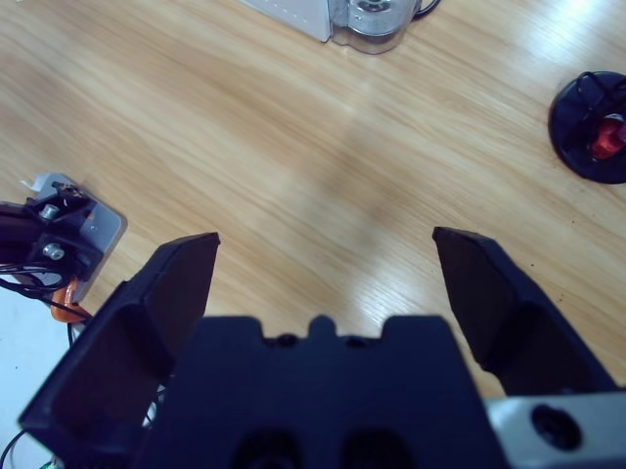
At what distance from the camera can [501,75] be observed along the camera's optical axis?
0.940 ft

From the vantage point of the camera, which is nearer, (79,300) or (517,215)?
(517,215)

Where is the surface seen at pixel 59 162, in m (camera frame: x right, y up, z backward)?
(-0.303, 0.099, -0.330)

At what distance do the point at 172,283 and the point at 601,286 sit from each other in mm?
361

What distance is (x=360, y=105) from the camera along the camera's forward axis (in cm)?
29.9

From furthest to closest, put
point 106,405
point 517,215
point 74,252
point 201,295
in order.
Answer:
1. point 74,252
2. point 517,215
3. point 201,295
4. point 106,405

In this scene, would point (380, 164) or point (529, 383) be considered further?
point (380, 164)

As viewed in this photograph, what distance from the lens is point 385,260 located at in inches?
11.43

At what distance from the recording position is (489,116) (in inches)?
11.27

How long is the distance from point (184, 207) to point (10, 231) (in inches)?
5.85

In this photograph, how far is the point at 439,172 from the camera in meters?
0.289

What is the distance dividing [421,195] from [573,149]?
14.6 cm

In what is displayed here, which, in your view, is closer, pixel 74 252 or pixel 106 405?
pixel 106 405

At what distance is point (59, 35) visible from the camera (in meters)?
0.339

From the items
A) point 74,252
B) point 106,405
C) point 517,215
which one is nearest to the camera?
point 106,405

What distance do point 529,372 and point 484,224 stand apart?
0.796 feet

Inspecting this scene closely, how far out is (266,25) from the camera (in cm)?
31.3

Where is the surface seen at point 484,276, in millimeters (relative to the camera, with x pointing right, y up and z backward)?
(48, -8, -86)

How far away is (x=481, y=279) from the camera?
0.087m

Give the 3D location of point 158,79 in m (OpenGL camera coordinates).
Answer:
(-0.182, 0.189, -0.323)

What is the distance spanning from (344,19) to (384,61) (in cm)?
5.7

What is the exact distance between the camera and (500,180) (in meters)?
0.283

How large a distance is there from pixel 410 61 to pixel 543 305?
30.9cm
